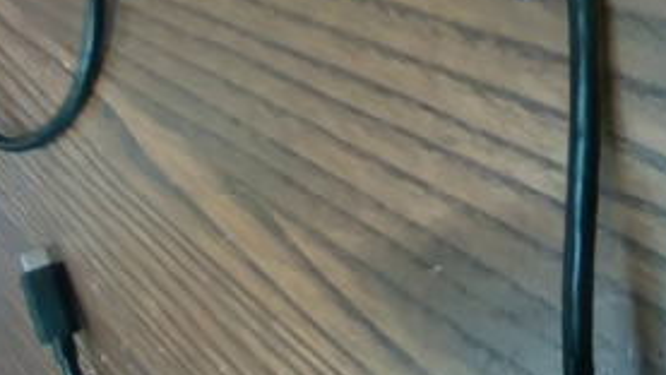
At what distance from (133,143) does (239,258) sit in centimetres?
4.8

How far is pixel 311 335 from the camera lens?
176 mm

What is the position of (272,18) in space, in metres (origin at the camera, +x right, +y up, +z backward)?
(-0.012, 0.036, -0.166)

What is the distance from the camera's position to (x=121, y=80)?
8.32 inches

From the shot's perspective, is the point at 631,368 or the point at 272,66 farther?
the point at 272,66

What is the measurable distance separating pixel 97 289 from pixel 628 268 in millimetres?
170

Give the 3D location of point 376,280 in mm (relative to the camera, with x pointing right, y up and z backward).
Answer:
(9, -19, -158)

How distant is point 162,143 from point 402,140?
3.14 inches

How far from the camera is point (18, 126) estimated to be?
0.26 m

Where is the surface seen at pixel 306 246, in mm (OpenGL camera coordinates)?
(-5, -13, -171)

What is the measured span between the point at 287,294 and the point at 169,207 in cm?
4.6

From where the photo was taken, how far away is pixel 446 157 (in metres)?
0.14

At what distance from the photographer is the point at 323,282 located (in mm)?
170

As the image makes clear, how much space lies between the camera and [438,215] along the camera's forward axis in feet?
0.47

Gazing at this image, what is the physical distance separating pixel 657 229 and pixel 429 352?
5.5 cm

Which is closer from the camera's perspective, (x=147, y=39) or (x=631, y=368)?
(x=631, y=368)

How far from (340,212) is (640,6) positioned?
0.07 m

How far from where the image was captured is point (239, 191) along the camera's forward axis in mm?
184

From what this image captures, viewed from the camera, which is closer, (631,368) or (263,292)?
(631,368)

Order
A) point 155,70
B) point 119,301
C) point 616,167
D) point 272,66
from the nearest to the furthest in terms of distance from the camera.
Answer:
1. point 616,167
2. point 272,66
3. point 155,70
4. point 119,301

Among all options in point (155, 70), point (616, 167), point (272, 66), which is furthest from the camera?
point (155, 70)

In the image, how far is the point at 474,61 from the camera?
0.13m

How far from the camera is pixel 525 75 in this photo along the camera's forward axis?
0.12 meters
